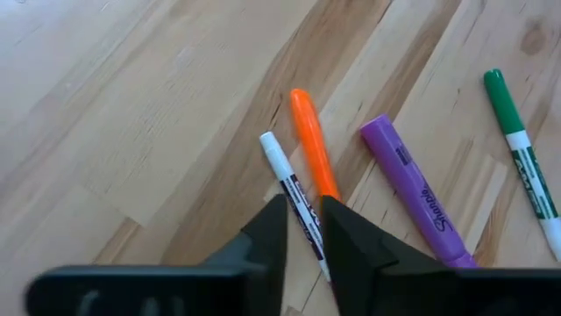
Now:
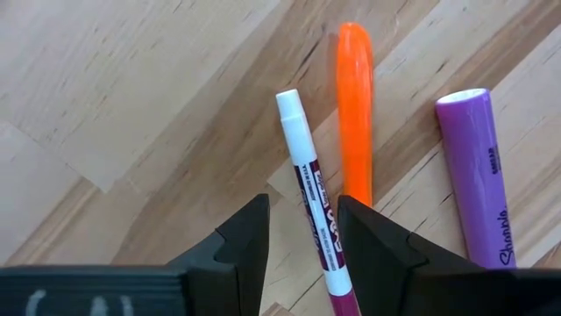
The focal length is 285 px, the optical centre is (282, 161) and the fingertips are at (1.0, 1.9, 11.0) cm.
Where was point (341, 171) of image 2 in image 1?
[314, 183]
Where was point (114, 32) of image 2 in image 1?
[152, 116]
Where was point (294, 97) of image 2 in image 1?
[271, 136]
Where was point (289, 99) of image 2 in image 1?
[268, 137]
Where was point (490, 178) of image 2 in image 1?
[407, 169]
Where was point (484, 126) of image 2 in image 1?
[389, 134]
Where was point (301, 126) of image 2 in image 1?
[280, 153]
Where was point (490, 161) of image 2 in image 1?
[399, 157]
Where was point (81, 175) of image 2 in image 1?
[126, 216]
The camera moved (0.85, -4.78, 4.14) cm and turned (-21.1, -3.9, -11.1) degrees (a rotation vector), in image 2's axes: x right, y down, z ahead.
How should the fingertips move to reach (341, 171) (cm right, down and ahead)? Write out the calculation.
Same point in image 1: (314, 183)
Lens distortion: small
With the camera's turn undone = (314, 183) rotated by (21.1, 3.9, 11.1) degrees = (341, 84)
Disparity in y = 84 - 171 = -87 px
Pixels from centre = 84 - 161 = -77 px
Depth = (focal length * move down - pixels from centre * move ahead) / disparity = (285 * (-4.78) - (-77) * 4.14) / (-87) = (-1362.3 - (-318.78)) / (-87) = -1043.52 / (-87) = 12.0 cm
Right of the camera = (x - centre x) * depth / focal length = (341 - 282) * 12.0 / 285 = 2.5 cm
Down from the camera = (y - centre y) * depth / focal length = (171 - 161) * 12.0 / 285 = 0.4 cm
Offset = (right, down, depth) - fingertips = (2.5, 0.4, 12.0) - (1.0, 1.9, 11.0) = (1.5, -1.5, 1.0) cm
Between the fingers? maybe
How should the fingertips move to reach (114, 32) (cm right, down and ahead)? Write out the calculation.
Same point in image 1: (152, 116)
Lens distortion: small
With the camera's turn undone = (152, 116) rotated by (21.1, 3.9, 11.1) degrees = (180, -27)
Disparity in x = 180 - 114 = 66 px
Pixels from centre = 180 - 282 = -102 px
Depth = (focal length * move right - pixels from centre * move ahead) / disparity = (285 * 0.85 - (-102) * 4.14) / 66 = (242.25 - (-422.28)) / 66 = 664.53 / 66 = 10.1 cm
Right of the camera = (x - centre x) * depth / focal length = (114 - 282) * 10.1 / 285 = -6.0 cm
Down from the camera = (y - centre y) * depth / focal length = (32 - 161) * 10.1 / 285 = -4.6 cm
Offset = (right, down, depth) - fingertips = (-6.0, -4.6, 10.1) - (1.0, 1.9, 11.0) = (-7.0, -6.5, -0.9) cm
Between the fingers? no
